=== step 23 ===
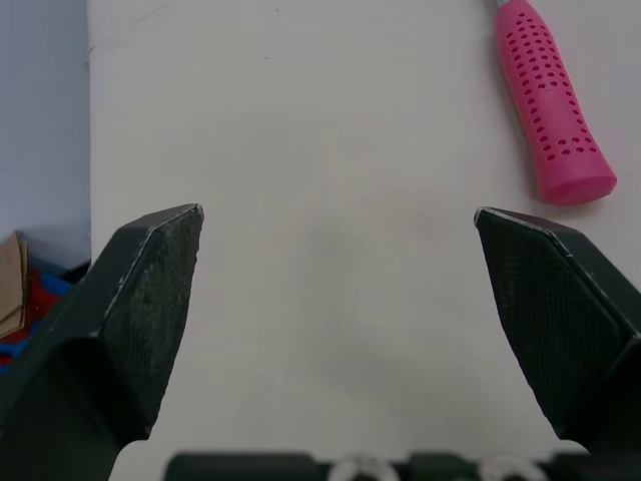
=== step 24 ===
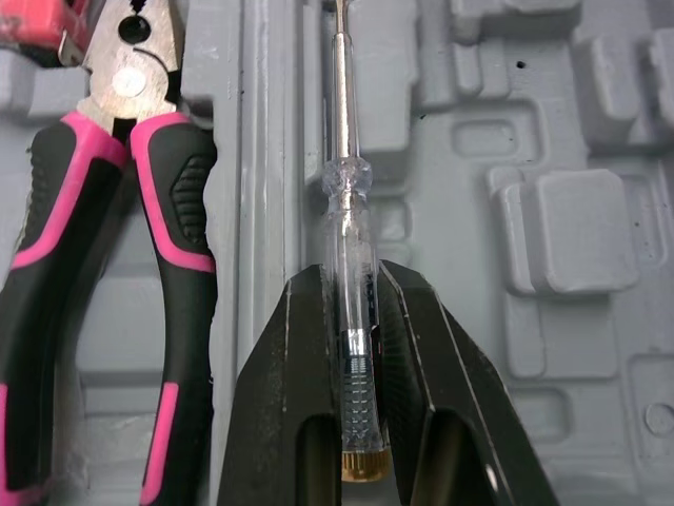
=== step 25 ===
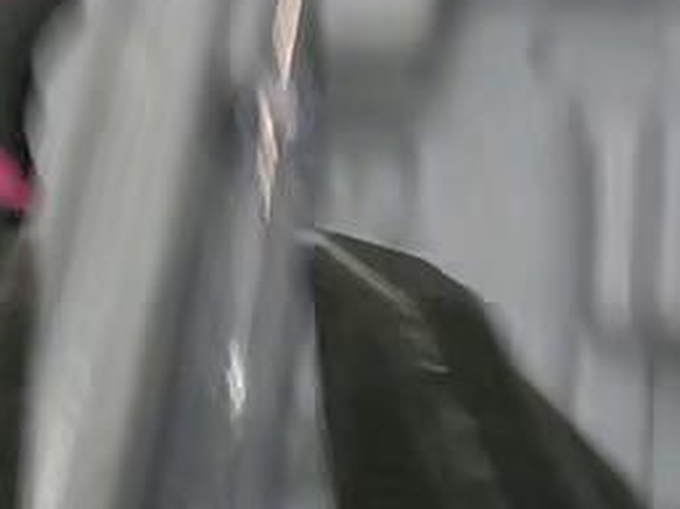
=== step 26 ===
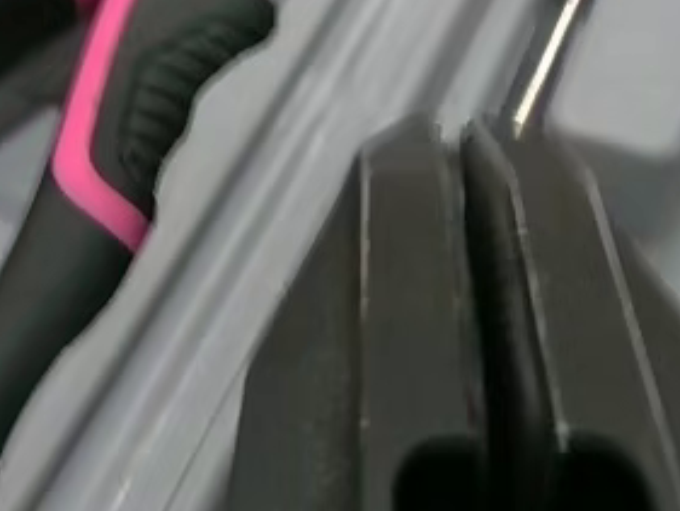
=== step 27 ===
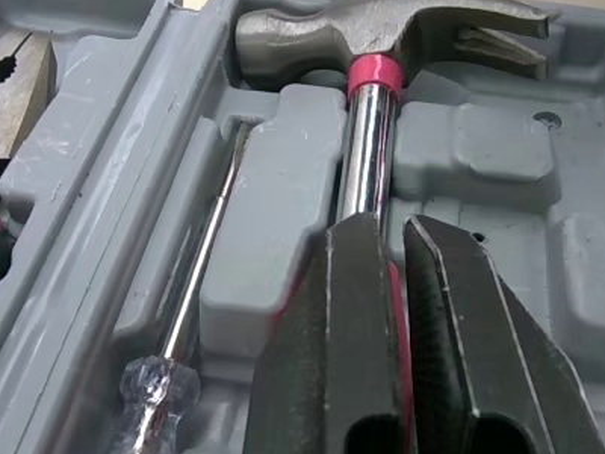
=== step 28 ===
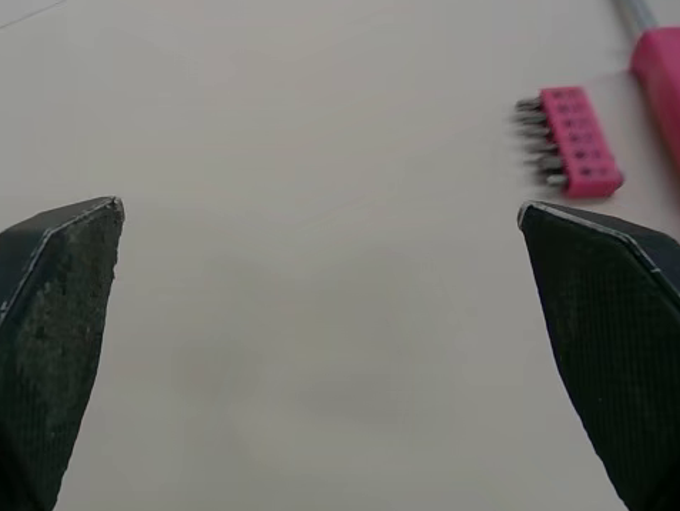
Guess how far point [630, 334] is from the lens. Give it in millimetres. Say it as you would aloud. seventy-one millimetres
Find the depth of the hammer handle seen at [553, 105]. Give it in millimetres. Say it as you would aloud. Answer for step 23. one hundred fifty-four millimetres
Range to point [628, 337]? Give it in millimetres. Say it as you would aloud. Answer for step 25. one hundred thirty-three millimetres
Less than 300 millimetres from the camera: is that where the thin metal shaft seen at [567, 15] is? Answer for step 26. yes
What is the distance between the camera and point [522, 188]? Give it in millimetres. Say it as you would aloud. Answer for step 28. two hundred millimetres
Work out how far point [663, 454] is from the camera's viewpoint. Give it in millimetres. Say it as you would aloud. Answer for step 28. sixty-six millimetres
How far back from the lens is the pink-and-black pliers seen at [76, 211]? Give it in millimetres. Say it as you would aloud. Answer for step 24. one hundred eleven millimetres
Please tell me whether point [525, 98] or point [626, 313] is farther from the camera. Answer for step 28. point [525, 98]
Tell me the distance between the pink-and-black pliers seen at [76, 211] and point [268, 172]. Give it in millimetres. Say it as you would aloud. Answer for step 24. fifty-three millimetres
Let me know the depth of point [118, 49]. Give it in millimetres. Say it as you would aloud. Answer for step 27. one hundred fifty-four millimetres
